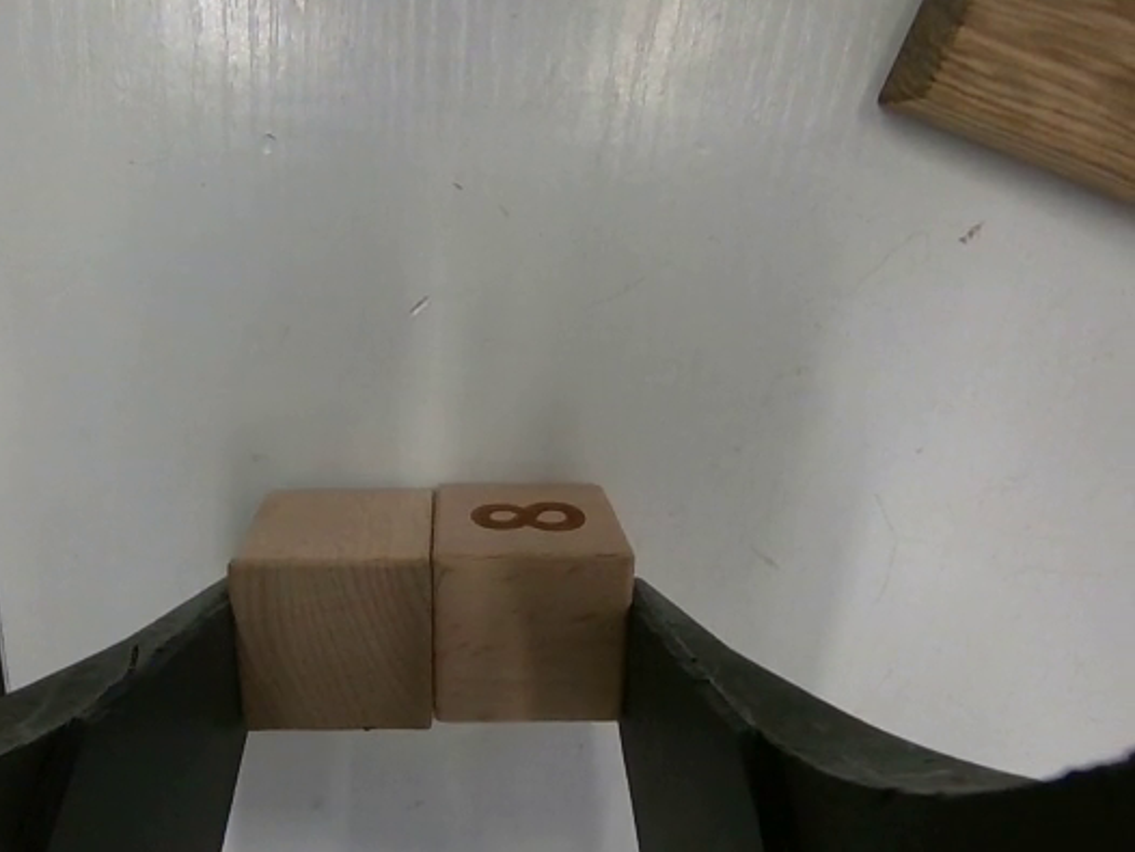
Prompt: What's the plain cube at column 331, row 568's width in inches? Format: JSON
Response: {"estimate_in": 1.2}

